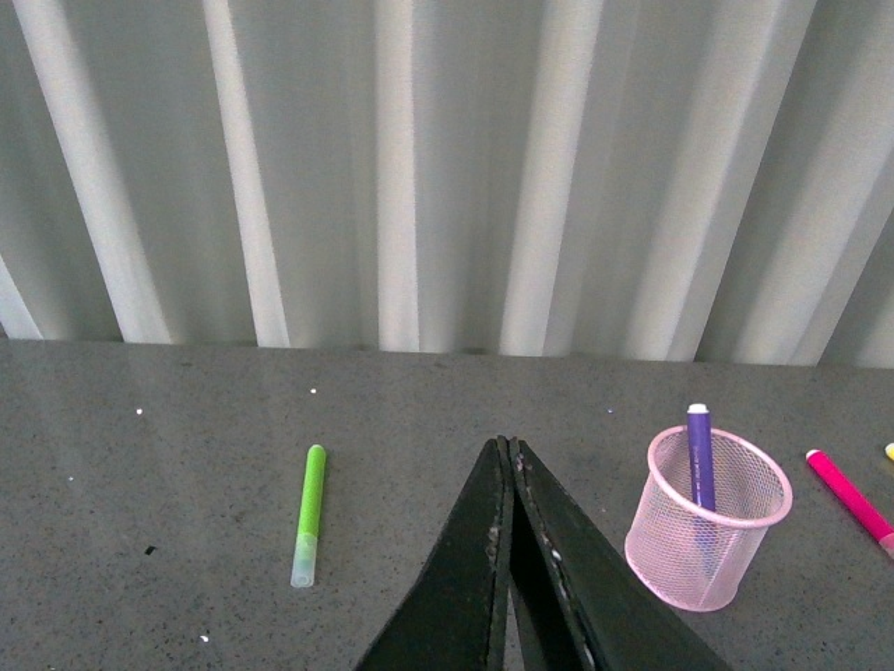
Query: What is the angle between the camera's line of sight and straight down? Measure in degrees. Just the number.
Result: 61
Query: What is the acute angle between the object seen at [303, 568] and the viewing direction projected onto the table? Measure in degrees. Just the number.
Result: 8
